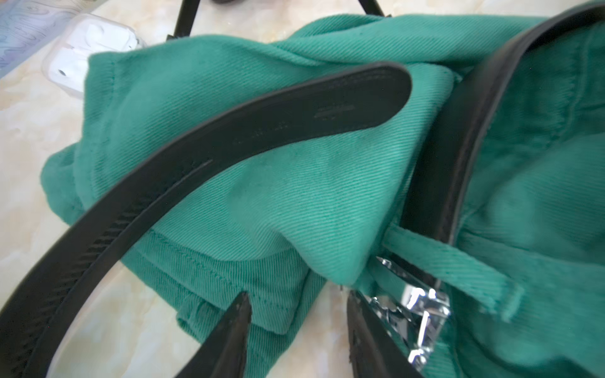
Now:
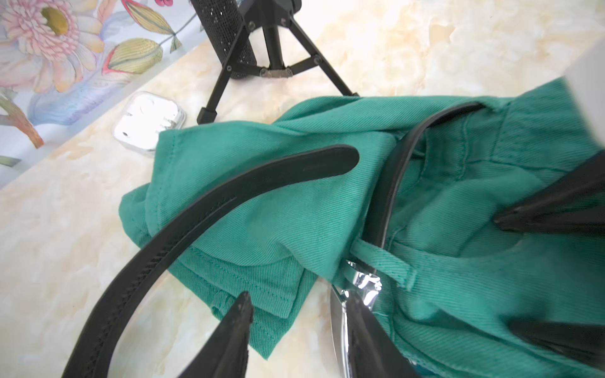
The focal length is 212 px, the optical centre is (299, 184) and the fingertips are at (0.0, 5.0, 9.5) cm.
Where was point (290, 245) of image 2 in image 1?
[293, 235]
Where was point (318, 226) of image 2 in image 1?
[337, 206]
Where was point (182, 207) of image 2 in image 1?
[128, 173]
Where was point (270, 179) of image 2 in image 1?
[263, 132]
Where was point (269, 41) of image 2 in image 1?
out of view
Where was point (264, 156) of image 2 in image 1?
[254, 97]
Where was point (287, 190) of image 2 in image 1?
[289, 151]
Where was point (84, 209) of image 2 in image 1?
[13, 177]
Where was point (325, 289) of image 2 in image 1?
[339, 292]
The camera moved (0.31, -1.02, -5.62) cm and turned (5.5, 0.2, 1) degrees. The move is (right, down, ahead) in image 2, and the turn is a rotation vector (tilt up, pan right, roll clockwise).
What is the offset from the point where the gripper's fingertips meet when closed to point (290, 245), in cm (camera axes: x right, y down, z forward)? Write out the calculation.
In image 1: (293, 235)
Lens distortion: small, but non-square pixels can throw off triangulation
Depth ≈ 14.9 cm
Right of the camera ≈ -0.6 cm
Down from the camera ≈ 4.0 cm
Offset = (right, down, depth) − fingertips = (-0.6, 4.0, 14.9) − (0.0, 5.0, 9.5) = (-0.6, -1.0, 5.4) cm
Would closing now pinch that exact spot? no
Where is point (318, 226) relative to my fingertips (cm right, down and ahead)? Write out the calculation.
In image 1: (337, 206)
Lens distortion: small
Without the rotation = (337, 206) rotated by (-5.5, -0.2, -1) degrees = (337, 226)
Parallax in x = 337 − 318 = 19 px
Pixels from centre = 337 − 299 = 38 px
Depth = (focal length × move right − pixels from centre × move ahead) / parallax = (212 × 0.31 − 38 × (-5.62)) / 19 = (65.72 − (-213.56)) / 19 = 279.28 / 19 = 14.7 cm
Right of the camera ≈ 1.3 cm
Down from the camera ≈ 2.7 cm
Offset = (right, down, depth) − fingertips = (1.3, 2.7, 14.7) − (0.0, 5.0, 9.5) = (1.3, -2.3, 5.2) cm
Would closing now pinch that exact spot? no
